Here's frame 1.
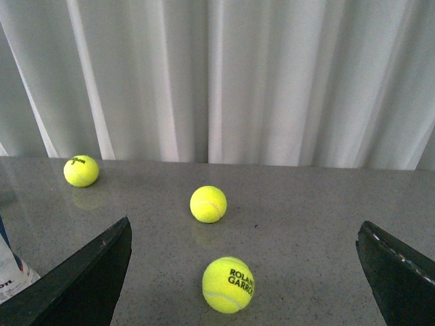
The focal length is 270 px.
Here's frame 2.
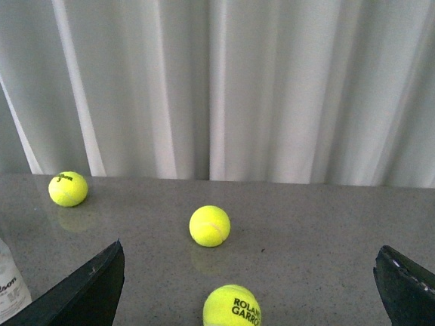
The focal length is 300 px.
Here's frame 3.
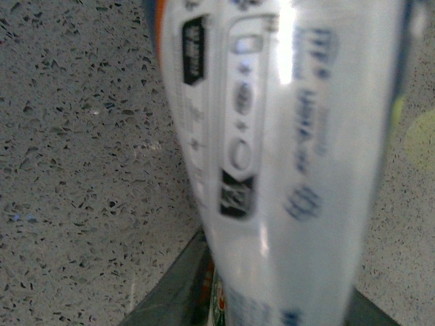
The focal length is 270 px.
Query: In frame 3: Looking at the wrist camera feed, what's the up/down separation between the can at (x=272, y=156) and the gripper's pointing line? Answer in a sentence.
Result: The can at (x=272, y=156) is 46mm up.
